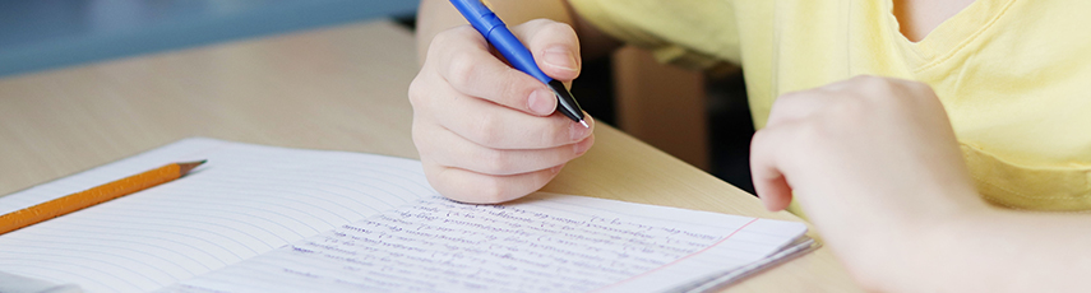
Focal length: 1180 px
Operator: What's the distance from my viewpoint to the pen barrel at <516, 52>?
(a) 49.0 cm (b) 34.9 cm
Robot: a
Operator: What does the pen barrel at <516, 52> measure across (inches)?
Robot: 0.4 in
